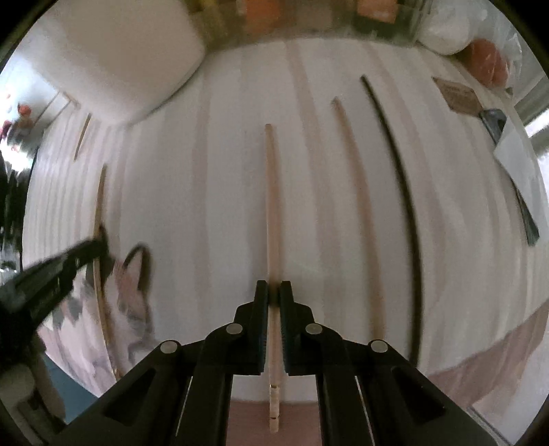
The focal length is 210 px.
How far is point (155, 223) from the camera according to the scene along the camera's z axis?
133mm

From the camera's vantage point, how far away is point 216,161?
13.1cm

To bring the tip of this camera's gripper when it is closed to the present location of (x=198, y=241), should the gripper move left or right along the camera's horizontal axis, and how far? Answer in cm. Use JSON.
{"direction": "left", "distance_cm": 5.0}

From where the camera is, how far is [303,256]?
0.117 m

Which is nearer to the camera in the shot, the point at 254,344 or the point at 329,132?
the point at 254,344

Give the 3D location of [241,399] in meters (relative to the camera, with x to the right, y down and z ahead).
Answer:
(-0.024, 0.117, 0.113)

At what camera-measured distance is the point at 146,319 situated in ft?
0.417

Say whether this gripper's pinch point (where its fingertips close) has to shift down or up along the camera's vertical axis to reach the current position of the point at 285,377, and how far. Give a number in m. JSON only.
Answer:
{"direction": "down", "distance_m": 0.056}

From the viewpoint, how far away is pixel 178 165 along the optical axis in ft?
0.443

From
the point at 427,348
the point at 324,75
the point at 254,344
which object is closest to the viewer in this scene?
the point at 254,344

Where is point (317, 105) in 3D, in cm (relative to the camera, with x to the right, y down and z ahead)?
(2.9, -8.7, 12.5)

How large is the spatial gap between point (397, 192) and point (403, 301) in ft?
0.220

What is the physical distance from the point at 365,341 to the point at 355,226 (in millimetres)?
70

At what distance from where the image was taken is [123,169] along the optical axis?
0.145 metres

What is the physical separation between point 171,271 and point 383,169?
0.152 meters

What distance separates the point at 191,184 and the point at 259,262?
0.229 feet

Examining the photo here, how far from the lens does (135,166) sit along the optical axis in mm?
143

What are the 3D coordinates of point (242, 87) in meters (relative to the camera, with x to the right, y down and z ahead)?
(-0.025, -0.112, 0.135)

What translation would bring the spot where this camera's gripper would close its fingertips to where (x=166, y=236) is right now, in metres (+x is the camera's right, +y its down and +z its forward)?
(-0.075, -0.033, 0.001)

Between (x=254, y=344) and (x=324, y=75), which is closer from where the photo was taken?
(x=254, y=344)

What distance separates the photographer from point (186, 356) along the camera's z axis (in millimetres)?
62

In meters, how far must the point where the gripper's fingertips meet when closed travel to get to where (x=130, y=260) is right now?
0.113

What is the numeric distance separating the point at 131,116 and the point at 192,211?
0.123 metres

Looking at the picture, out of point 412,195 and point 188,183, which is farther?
point 188,183

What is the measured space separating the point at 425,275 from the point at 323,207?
79mm

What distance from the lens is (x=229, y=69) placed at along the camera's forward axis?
13.9 centimetres

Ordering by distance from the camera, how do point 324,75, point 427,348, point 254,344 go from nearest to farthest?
point 254,344
point 427,348
point 324,75
